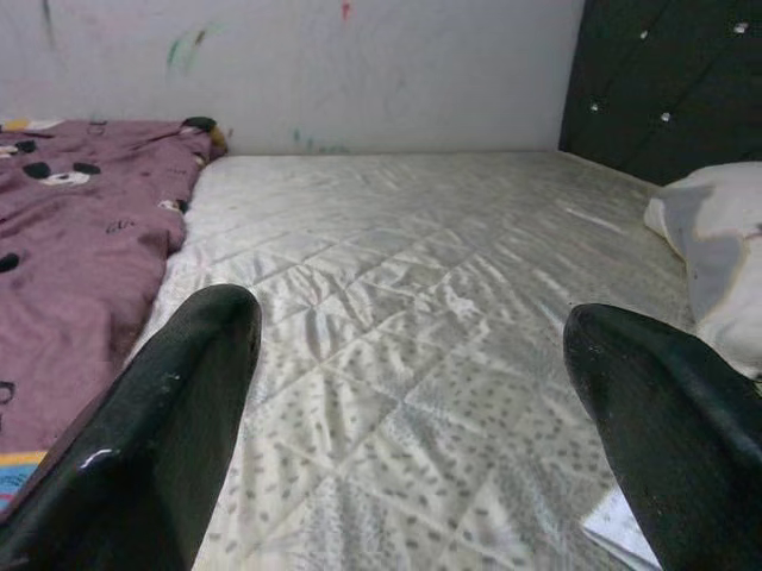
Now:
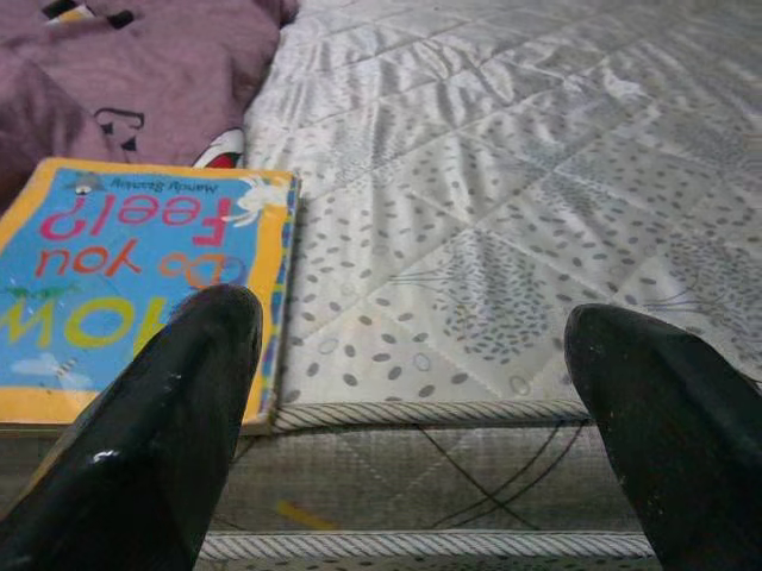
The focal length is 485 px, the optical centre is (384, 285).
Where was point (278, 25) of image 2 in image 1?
[164, 257]
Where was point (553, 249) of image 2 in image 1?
[402, 489]
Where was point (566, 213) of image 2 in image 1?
[414, 447]
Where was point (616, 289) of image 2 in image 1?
[455, 525]
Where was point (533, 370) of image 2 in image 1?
out of view
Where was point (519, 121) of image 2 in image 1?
[376, 350]
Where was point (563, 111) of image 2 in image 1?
[413, 333]
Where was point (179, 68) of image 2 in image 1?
[58, 327]
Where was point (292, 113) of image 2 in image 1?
hidden
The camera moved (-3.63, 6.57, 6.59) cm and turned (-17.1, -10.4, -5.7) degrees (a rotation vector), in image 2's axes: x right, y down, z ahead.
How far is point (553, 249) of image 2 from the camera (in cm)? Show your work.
Match in image 1: (402, 489)
Lens distortion: small
With the camera's turn undone = (402, 489) rotated by (17.1, 10.4, 5.7) degrees = (475, 341)
Parallax in y = 341 − 249 = 92 px
Pixels from centre = 341 − 285 = 56 px
Depth = (focal length × move down − pixels from centre × move ahead) ÷ parallax = (485 × 6.57 − 56 × 6.59) ÷ 92 = (3186.45 − 369.04) ÷ 92 = 2817.41 ÷ 92 = 30.6 cm
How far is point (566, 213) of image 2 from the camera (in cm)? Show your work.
Match in image 1: (414, 447)
Lens distortion: small
With the camera's turn undone = (414, 447) rotated by (17.1, 10.4, 5.7) degrees = (492, 305)
Parallax in y = 305 − 213 = 92 px
Pixels from centre = 305 − 285 = 20 px
Depth = (focal length × move down − pixels from centre × move ahead) ÷ parallax = (485 × 6.57 − 20 × 6.59) ÷ 92 = (3186.45 − 131.8) ÷ 92 = 3054.65 ÷ 92 = 33.2 cm
